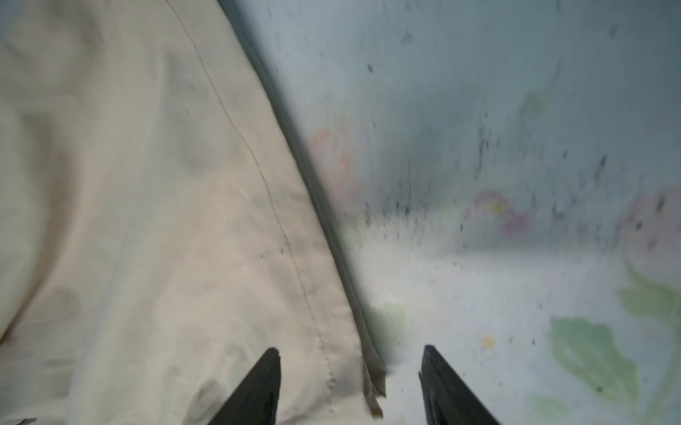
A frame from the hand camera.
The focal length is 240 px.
Q: Would the point at (181, 393) be more than 20 inches from the camera in this shot?
A: No
Q: From the camera, how far is the point at (88, 179)?
A: 6.9 inches
Q: Could you tell me how far apart the point at (88, 179) and the point at (309, 76) really are?
A: 7.1 inches
